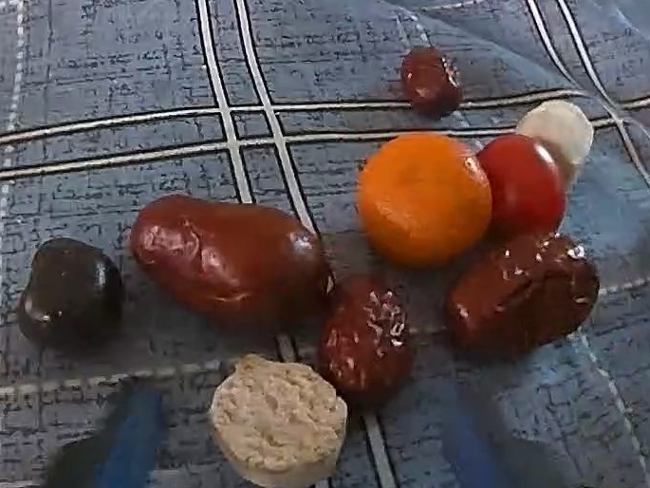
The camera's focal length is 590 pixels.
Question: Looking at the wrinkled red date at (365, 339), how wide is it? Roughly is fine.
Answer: 2 cm

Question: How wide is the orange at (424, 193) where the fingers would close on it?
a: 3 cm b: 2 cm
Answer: a

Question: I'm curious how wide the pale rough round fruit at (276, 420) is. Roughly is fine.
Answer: 3 cm

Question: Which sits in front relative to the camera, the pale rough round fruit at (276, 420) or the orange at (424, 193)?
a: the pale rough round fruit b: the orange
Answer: a

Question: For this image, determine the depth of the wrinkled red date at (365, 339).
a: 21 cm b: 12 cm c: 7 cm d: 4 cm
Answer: b

